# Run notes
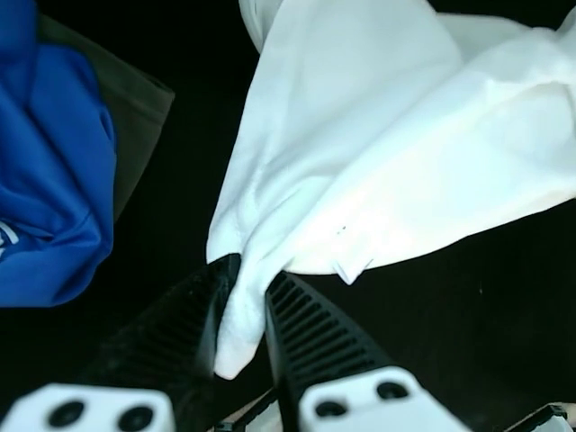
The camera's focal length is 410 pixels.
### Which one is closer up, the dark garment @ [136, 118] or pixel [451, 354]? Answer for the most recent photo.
The dark garment @ [136, 118]

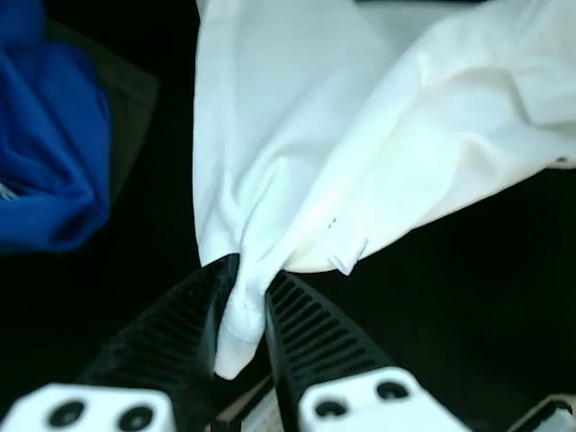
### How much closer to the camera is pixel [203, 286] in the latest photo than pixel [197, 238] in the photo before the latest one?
141 mm

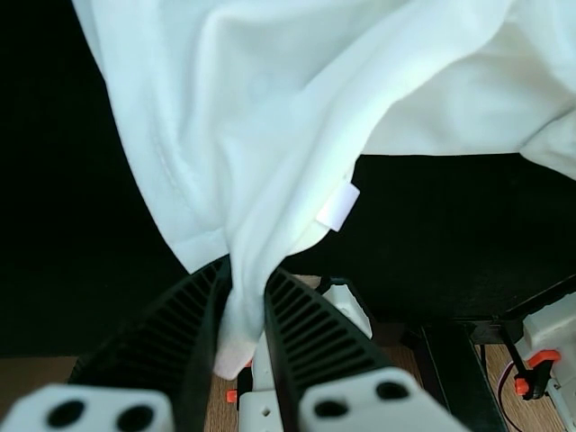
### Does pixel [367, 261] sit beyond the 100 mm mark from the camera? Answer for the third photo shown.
Yep

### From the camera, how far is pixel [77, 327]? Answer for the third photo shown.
Approx. 231 mm

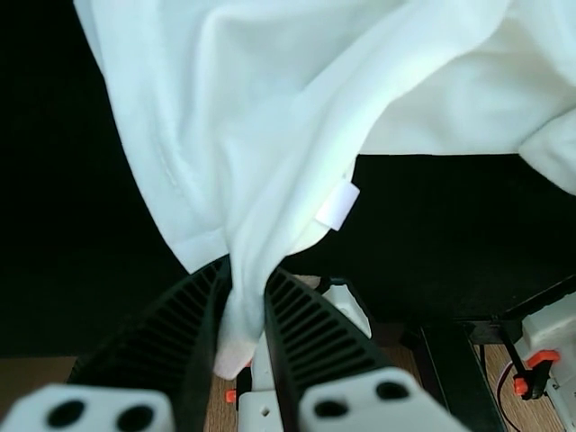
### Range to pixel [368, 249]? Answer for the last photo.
Approx. 220 mm

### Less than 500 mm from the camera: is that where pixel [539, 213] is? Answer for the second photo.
Yep

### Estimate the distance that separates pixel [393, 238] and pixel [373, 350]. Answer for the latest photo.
Approx. 137 mm

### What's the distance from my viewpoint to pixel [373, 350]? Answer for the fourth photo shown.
Approx. 88 mm

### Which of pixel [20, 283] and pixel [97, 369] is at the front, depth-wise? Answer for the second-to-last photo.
Pixel [97, 369]

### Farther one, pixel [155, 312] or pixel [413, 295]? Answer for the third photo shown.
Pixel [413, 295]

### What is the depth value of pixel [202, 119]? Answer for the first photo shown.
Approx. 236 mm

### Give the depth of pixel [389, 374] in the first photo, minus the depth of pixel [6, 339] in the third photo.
-150 mm

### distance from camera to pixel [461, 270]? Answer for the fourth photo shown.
Approx. 241 mm

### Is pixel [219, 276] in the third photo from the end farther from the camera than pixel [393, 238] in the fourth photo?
Nope

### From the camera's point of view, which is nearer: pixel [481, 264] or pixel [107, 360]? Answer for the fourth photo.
Pixel [107, 360]

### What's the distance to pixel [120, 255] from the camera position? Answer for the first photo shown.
Approx. 257 mm

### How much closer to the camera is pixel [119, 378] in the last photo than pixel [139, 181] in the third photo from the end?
201 mm

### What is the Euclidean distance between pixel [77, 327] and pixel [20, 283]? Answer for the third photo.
Approx. 41 mm

